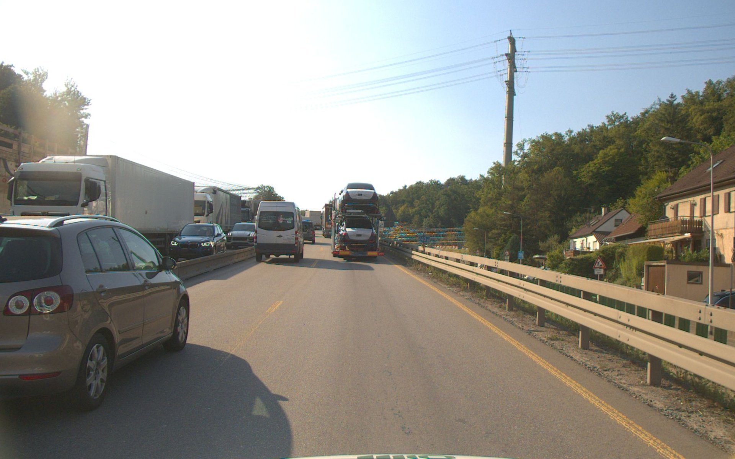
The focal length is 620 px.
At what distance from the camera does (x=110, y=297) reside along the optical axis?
5365 mm

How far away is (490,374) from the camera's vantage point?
6.53 m

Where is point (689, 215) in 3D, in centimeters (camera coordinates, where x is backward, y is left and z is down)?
(-4156, -2125, -69)

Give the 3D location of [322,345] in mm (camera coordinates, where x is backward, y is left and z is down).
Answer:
(-8138, 665, 1508)

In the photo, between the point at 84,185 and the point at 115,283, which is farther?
the point at 84,185

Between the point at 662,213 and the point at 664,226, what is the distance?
6822mm

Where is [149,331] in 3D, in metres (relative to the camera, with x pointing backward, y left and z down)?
(-6.40, 2.32, 1.04)

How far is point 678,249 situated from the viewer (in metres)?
45.1

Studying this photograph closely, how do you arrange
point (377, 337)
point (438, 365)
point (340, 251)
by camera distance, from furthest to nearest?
point (340, 251) → point (377, 337) → point (438, 365)

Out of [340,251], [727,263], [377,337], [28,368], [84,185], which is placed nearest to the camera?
[28,368]

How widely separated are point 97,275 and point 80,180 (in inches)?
694

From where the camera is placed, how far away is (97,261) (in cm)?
532

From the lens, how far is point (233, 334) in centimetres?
882

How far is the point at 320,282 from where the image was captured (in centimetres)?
1736

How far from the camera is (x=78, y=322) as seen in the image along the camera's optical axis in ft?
15.9

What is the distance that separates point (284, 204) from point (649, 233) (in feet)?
103

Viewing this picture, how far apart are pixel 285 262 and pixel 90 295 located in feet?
72.4

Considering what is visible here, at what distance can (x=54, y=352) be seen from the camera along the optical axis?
4331 millimetres

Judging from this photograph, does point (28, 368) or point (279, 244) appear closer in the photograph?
point (28, 368)

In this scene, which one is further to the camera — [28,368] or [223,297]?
[223,297]

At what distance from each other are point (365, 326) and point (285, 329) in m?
1.25

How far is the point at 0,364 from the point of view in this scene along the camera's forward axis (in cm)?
396

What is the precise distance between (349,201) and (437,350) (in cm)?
2237
